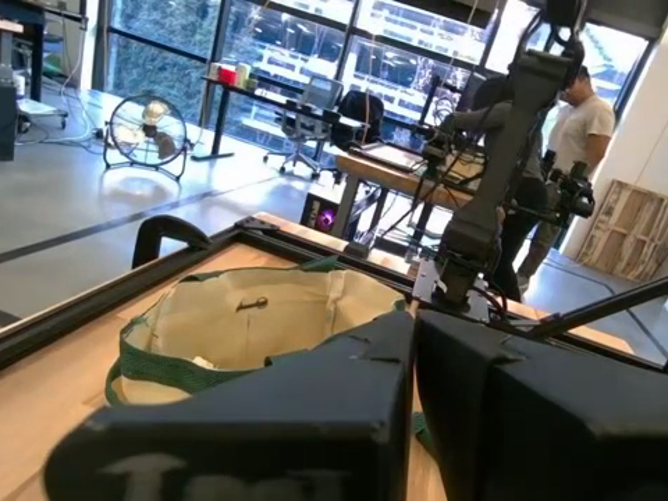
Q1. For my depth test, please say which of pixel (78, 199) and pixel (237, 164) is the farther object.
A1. Pixel (237, 164)

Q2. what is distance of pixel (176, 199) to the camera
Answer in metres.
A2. 3.45 m

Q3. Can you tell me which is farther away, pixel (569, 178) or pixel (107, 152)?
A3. Pixel (107, 152)

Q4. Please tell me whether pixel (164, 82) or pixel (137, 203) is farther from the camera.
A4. Pixel (164, 82)

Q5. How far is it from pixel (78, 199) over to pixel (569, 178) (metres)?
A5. 2.83 m

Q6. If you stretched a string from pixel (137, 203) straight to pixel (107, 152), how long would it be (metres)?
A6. 1.00 m

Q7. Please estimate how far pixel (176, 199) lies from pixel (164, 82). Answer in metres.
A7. 2.13 m

